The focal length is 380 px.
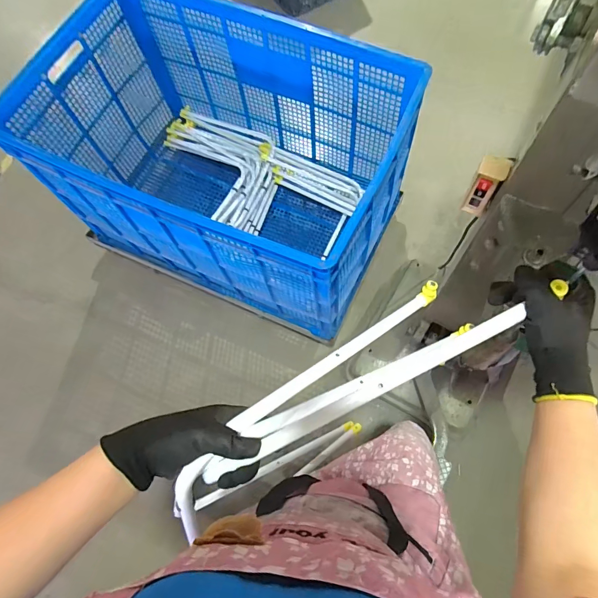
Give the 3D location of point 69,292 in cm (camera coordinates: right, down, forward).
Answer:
(-88.5, -1.2, 158.3)

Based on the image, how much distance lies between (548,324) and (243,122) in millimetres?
1545

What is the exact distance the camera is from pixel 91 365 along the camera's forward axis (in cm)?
149.5

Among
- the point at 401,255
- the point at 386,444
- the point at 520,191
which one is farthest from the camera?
the point at 401,255

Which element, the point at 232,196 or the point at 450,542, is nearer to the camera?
the point at 450,542

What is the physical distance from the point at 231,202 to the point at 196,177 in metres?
0.333

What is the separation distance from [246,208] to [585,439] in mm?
1354

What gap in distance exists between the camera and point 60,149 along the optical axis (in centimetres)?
132.1

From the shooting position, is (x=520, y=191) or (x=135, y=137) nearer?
(x=520, y=191)

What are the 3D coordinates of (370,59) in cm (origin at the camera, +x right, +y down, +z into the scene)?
(20.2, -64.0, 111.4)

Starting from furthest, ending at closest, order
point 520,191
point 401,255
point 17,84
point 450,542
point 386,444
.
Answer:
1. point 401,255
2. point 17,84
3. point 386,444
4. point 520,191
5. point 450,542

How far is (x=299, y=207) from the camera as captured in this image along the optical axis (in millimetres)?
1592

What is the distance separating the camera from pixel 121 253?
1.613 meters

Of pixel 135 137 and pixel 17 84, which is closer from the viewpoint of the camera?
pixel 17 84

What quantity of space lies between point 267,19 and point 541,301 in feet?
3.994

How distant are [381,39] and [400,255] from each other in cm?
86.3

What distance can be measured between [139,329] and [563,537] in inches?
58.61

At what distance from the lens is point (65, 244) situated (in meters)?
1.590

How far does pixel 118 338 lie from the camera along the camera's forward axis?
151.9cm

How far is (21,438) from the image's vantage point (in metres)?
1.503

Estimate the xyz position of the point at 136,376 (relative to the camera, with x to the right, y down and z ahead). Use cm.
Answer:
(-59.5, 29.7, 145.2)

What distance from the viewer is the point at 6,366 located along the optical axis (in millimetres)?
1481

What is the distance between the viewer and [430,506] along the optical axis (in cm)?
53.4
